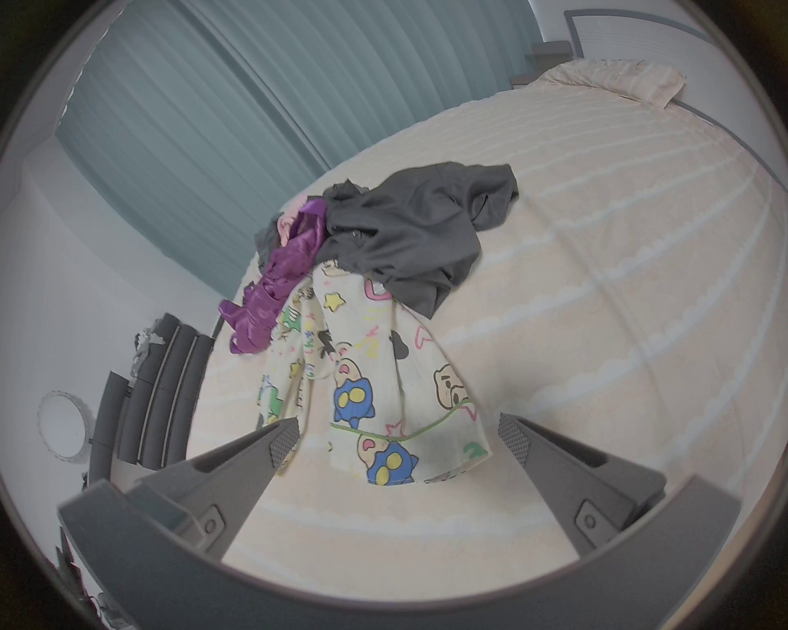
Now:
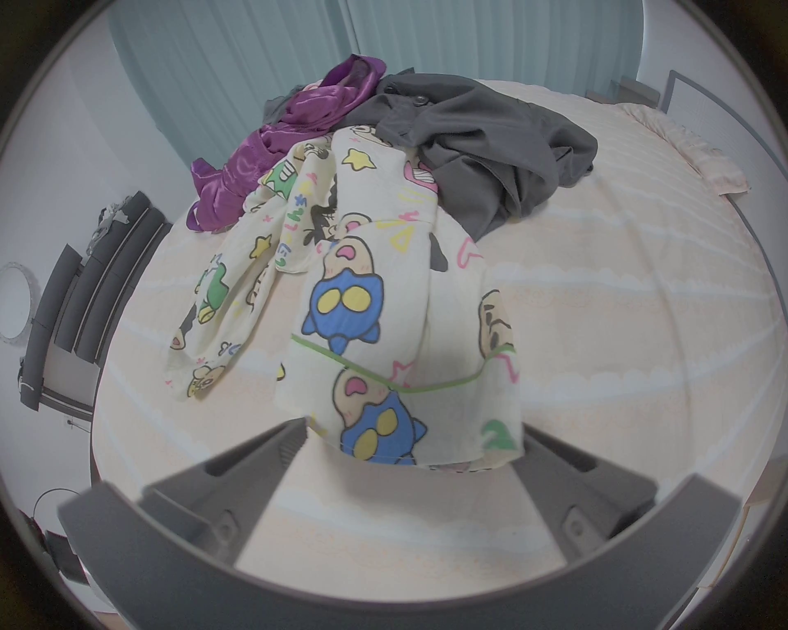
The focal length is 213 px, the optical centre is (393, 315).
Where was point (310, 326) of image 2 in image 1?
[338, 416]
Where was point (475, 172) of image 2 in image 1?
[405, 282]
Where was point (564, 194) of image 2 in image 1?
[495, 235]
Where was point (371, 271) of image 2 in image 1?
[360, 376]
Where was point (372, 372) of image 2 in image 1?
[375, 434]
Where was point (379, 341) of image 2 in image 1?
[375, 415]
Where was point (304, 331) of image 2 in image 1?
[336, 420]
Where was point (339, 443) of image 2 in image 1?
[367, 479]
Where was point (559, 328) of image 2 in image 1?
[498, 367]
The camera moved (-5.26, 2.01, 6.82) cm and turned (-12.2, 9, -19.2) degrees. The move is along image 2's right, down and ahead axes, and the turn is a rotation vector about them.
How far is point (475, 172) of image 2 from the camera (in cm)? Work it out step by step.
Same point in image 1: (405, 282)
Lens distortion: too large to triangulate
Estimated depth ≈ 11.1 cm
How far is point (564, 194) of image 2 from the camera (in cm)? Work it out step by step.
Same point in image 1: (495, 235)
Lens distortion: too large to triangulate
Estimated depth ≈ 15.9 cm
